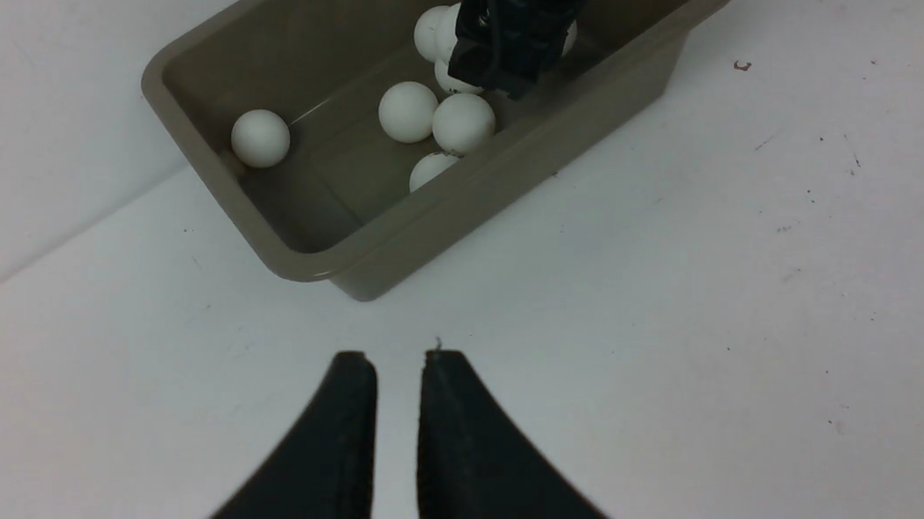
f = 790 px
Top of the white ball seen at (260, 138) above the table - 4.0 centimeters
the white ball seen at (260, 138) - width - 3.9 centimeters
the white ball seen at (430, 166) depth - 46.6 centimeters
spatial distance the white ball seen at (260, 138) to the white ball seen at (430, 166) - 12.6 centimeters
